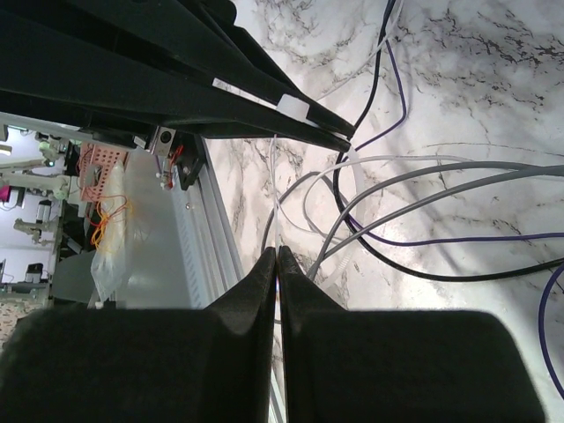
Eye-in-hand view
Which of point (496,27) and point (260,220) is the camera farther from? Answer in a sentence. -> Point (260,220) is more distant.
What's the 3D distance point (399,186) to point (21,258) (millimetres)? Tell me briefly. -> Straight line: 3882 mm.
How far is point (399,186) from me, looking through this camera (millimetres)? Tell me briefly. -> Maybe 206 mm.
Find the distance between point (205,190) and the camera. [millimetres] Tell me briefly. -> 444 mm from the camera.
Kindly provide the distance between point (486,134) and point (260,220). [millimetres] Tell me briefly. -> Straight line: 203 mm.
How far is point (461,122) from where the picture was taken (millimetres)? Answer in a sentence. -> It's 180 mm away.
